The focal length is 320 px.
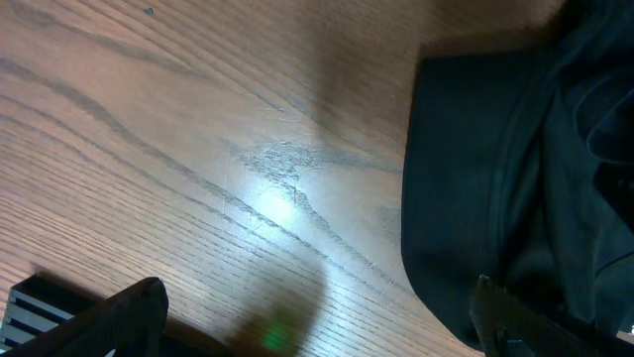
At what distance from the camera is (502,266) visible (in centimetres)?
23.3

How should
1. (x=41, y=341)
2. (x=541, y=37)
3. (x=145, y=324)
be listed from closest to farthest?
(x=41, y=341) → (x=145, y=324) → (x=541, y=37)

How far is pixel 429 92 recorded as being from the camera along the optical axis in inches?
8.30

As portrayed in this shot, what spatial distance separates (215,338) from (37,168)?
0.19 metres

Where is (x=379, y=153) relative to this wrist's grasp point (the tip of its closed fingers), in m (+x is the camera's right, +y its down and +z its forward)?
(0.042, -0.052, 0.127)

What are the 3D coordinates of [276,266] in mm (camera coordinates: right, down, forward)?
(-33, 66, 245)

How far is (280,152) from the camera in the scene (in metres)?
0.23

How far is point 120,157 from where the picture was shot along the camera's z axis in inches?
9.27

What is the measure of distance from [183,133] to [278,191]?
7.9 cm

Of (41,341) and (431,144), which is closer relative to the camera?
(41,341)

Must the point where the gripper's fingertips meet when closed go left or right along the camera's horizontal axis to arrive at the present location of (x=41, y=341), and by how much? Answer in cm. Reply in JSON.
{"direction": "left", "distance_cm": 5.0}

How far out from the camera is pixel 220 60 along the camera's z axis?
0.708ft

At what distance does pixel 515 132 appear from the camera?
21.1 centimetres

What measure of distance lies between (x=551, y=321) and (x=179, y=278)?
250mm

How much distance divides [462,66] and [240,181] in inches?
6.65

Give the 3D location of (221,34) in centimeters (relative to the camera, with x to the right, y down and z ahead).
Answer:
(-6.5, -9.6, 21.2)

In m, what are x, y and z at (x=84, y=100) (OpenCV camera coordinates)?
(-0.168, -0.056, 0.228)

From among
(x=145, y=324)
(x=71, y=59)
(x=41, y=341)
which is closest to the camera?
(x=41, y=341)

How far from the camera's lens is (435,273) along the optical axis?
0.24m

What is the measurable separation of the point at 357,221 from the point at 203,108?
0.14 m

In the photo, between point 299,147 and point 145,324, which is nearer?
point 145,324

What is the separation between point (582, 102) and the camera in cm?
20.3

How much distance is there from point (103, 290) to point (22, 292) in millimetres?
56

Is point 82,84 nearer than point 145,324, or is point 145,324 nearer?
point 145,324

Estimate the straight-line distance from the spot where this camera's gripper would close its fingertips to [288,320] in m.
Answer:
0.18

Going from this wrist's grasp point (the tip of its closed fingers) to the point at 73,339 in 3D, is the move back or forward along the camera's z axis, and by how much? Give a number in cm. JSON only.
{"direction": "back", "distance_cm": 3.4}

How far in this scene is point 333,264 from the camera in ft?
0.79
